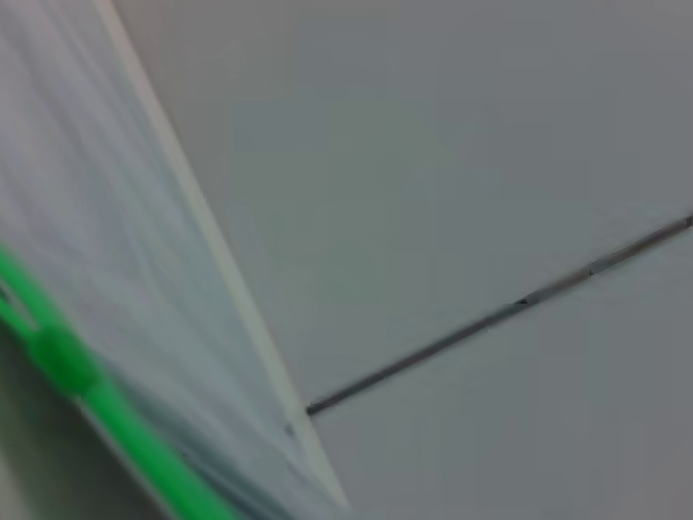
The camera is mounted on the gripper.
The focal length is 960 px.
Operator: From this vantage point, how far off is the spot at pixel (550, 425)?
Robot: 40.0 cm
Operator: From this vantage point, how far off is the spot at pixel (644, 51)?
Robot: 40.0 cm
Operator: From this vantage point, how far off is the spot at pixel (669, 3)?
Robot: 39.8 cm
